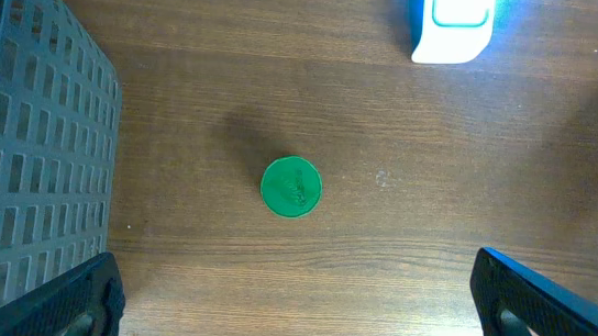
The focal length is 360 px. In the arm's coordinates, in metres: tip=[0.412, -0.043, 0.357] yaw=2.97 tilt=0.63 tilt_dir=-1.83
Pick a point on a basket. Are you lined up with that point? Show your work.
Basket: pixel (35, 99)
Spot straight below the gripper: (279, 220)
Error right in the picture ≈ -0.180 m
Error up in the picture ≈ 0.090 m
Picture right, in the arm's axes = (cos(yaw), sin(yaw)) = (cos(2.97), sin(2.97)) = (-0.985, 0.171)
Picture up, in the arm's axes = (-sin(yaw), cos(yaw)) = (-0.171, -0.985)
Move = error right × picture right + error up × picture up = -0.180 × (-0.985, 0.171) + 0.090 × (-0.171, -0.985) = (0.162, -0.119) m
Target = tip + move = (0.412, -0.043) + (0.162, -0.119) = (0.574, -0.162) m
Length of the move = √(0.162² + (-0.119)²) = 0.201 m
Lined up (within 0.02 m)? 0.201 ≥ 0.02, so no
